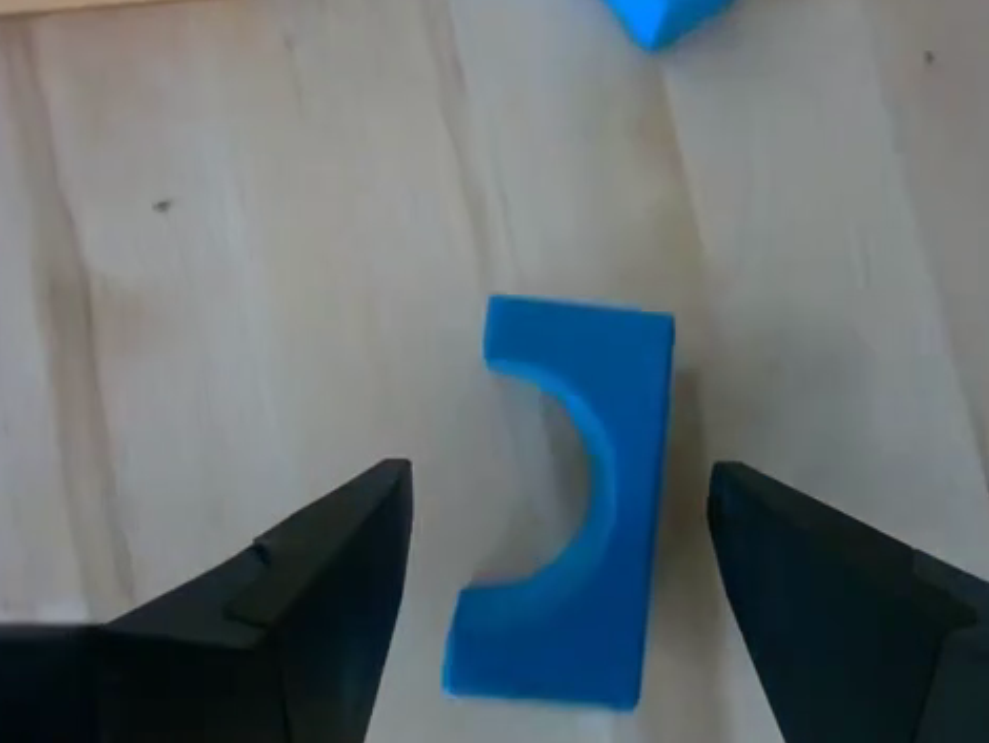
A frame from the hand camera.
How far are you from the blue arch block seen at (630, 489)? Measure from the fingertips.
The fingertips are 1.0 cm from the blue arch block seen at (630, 489).
